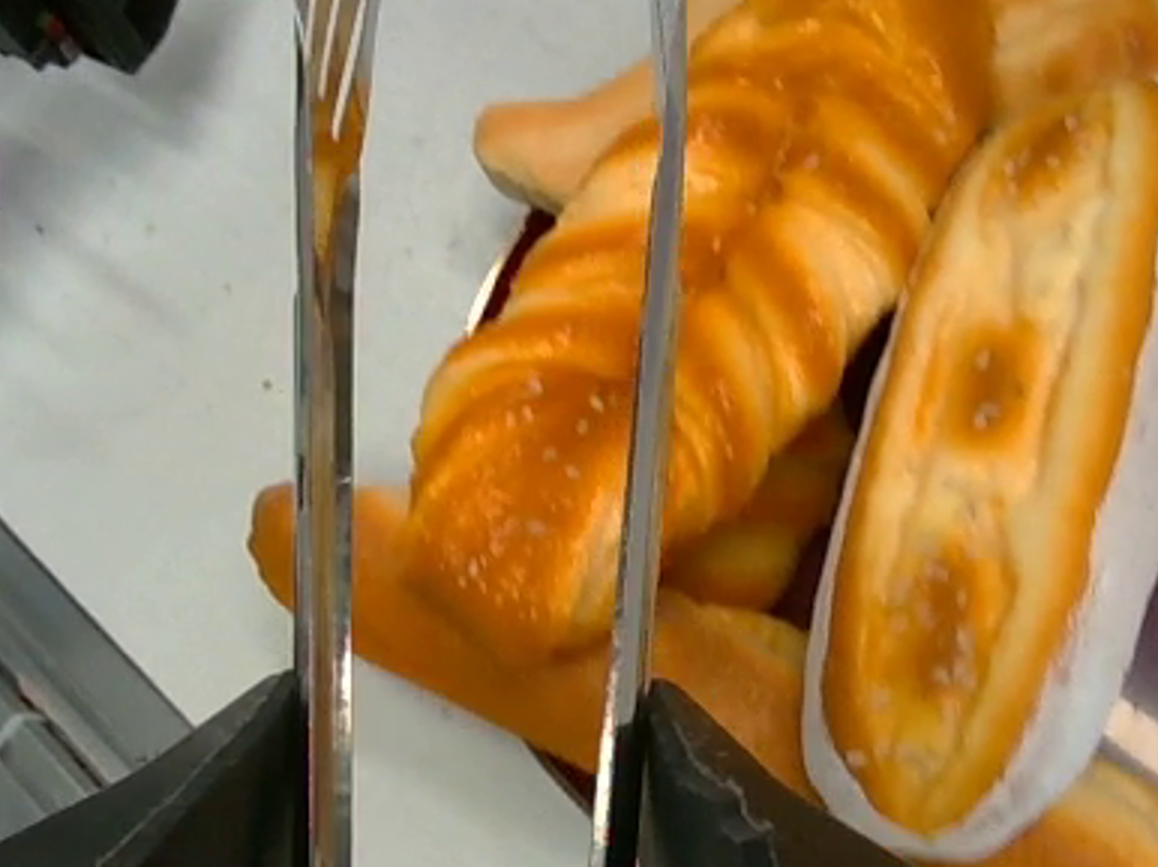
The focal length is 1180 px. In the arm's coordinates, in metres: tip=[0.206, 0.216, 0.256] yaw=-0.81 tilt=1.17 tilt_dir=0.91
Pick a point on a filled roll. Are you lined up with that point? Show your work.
Filled roll: at (1000, 439)
Going straight down, the gripper lands at: (757, 812)
Gap right in the picture ≈ 0.074 m
Gap up in the picture ≈ 0.075 m
Picture right, in the arm's axes = (cos(yaw), sin(yaw)) = (cos(-0.81), sin(-0.81)) = (0.689, -0.724)
Picture up, in the arm's axes = (-sin(yaw), cos(yaw)) = (0.724, 0.689)
Move = gap right * picture right + gap up * picture up = 0.074 * (0.689, -0.724) + 0.075 * (0.724, 0.689) = (0.105, -0.002) m
Goal = tip + move = (0.206, 0.216) + (0.105, -0.002) = (0.311, 0.214) m
Length of the move = sqrt(0.105^2 + (-0.002)^2) = 0.105 m
Lined up (within 0.02 m)? 0.105 >= 0.02, so no
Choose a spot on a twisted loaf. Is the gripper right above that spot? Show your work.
Twisted loaf: at (730, 292)
Going straight down, the gripper lands at: (757, 812)
Gap right in the picture ≈ 0.015 m (measured in the arm's xy plane; from this camera angle, the point appears left of the landing spot)
Gap up in the picture ≈ 0.126 m
Picture right, in the arm's axes = (cos(yaw), sin(yaw)) = (cos(-0.81), sin(-0.81)) = (0.689, -0.724)
Picture up, in the arm's axes = (-sin(yaw), cos(yaw)) = (0.724, 0.689)
Move = gap right * picture right + gap up * picture up = 0.015 * (0.689, -0.724) + 0.126 * (0.724, 0.689) = (0.102, 0.076) m
Goal = tip + move = (0.206, 0.216) + (0.102, 0.076) = (0.308, 0.292) m
Length of the move = sqrt(0.102^2 + 0.076^2) = 0.127 m
Lined up (within 0.02 m)? 0.127 >= 0.02, so no
